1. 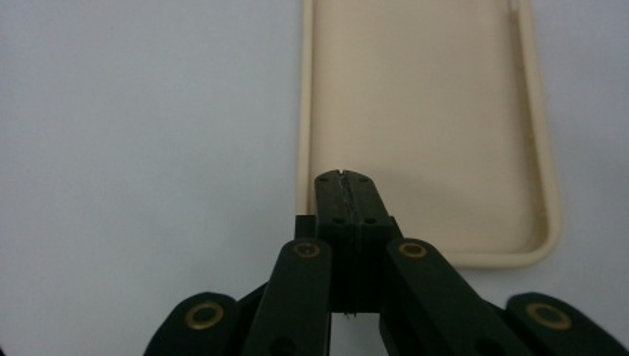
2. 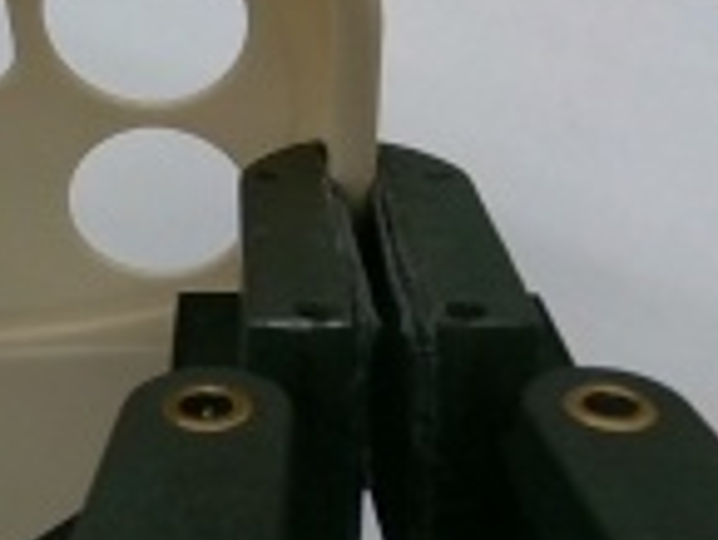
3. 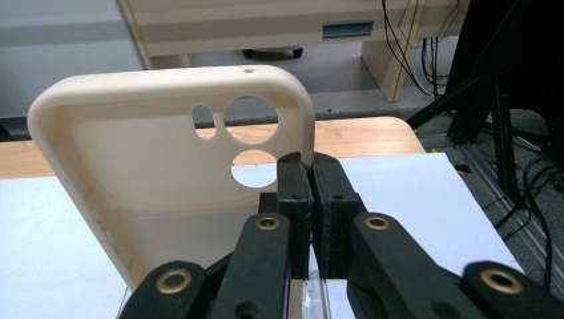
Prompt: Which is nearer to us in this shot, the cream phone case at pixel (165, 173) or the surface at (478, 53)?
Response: cream phone case at pixel (165, 173)

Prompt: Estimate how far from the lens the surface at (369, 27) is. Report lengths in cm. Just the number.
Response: 122.7

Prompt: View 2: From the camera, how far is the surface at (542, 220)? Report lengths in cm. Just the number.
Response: 33.5

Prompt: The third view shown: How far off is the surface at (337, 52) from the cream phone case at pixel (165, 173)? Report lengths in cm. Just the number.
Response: 203.6

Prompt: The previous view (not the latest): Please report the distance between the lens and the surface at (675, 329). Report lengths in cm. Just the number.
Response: 30.6

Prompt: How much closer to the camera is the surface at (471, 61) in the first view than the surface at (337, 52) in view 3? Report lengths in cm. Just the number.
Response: 185.9

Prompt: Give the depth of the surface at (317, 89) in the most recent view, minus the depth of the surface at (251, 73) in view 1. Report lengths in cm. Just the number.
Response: 149.9

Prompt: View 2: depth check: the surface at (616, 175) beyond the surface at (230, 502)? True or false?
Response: True

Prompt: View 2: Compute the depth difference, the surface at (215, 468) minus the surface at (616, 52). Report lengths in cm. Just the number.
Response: -32.4

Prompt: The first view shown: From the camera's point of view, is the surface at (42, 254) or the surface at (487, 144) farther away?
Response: surface at (42, 254)

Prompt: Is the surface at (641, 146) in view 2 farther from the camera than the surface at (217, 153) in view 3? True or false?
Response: True

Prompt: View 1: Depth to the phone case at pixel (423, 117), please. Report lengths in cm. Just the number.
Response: 11.6

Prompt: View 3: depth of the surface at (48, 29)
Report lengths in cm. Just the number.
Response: 116.2

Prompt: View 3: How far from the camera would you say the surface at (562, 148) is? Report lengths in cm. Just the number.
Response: 103.8

